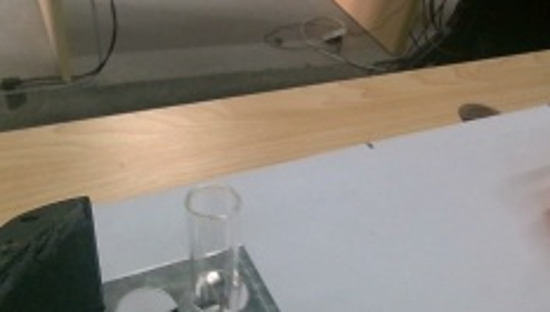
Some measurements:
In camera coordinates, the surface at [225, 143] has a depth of 0.370 m.
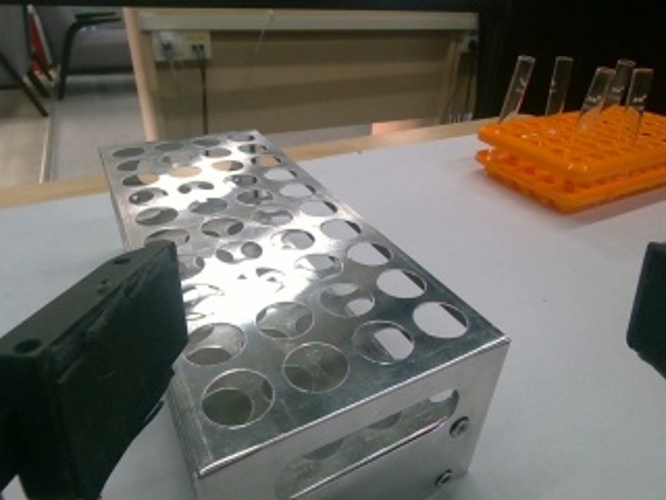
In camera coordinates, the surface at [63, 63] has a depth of 3.446 m.
